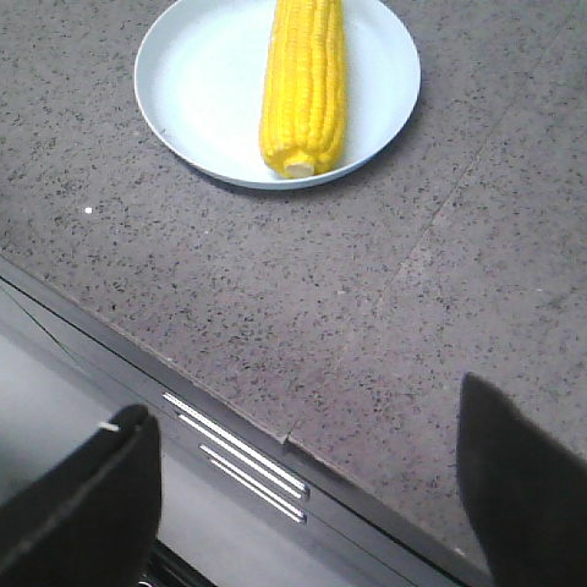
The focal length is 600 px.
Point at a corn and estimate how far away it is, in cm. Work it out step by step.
Pixel: (302, 116)
Edge pixels: (264, 89), (345, 89)
Span in the image = 345 - 264 = 81 px
Actual span ≈ 4.8 cm
Distance from the camera = focal length × actual span / span in the image = 600 × 4.8 / 81 = 35.6 cm
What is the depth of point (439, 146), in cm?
39.1
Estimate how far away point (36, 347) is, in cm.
129.0
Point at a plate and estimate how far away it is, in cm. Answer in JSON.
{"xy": [199, 70], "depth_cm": 41.3}
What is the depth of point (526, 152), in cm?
38.9
